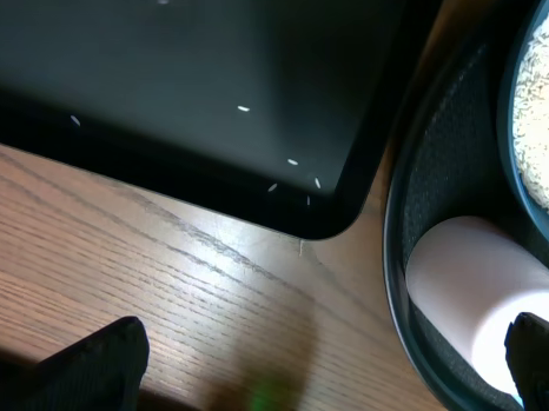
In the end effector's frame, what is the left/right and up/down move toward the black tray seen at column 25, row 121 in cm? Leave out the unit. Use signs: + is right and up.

[-16.9, +1.8]

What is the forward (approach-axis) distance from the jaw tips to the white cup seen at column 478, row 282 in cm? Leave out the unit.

7.7

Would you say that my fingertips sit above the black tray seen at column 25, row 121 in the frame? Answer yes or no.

No

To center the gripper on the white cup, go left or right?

right

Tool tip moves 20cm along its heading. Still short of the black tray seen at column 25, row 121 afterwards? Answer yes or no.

No

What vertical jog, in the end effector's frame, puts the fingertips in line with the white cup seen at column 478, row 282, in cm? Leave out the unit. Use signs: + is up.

-4.5

